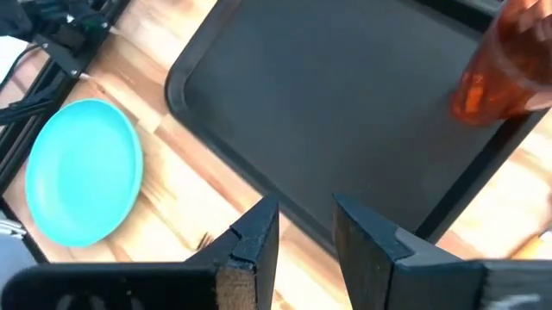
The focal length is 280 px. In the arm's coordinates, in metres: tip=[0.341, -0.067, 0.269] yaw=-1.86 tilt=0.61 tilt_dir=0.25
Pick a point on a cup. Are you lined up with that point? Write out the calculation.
Cup: at (505, 70)
Going straight down, the gripper lands at: (360, 200)
Error right in the picture: about 0.115 m
Error up in the picture: about 0.094 m
Picture right, in the arm's axes = (cos(yaw), sin(yaw)) = (cos(-1.86), sin(-1.86)) = (-0.285, -0.958)
Picture up, in the arm's axes = (-sin(yaw), cos(yaw)) = (0.958, -0.285)
Move = error right * picture right + error up * picture up = 0.115 * (-0.285, -0.958) + 0.094 * (0.958, -0.285) = (0.057, -0.137) m
Goal = tip + move = (0.341, -0.067) + (0.057, -0.137) = (0.398, -0.204) m
Length of the move = sqrt(0.057^2 + (-0.137)^2) = 0.148 m
Lined up (within 0.02 m)? 0.148 >= 0.02, so no
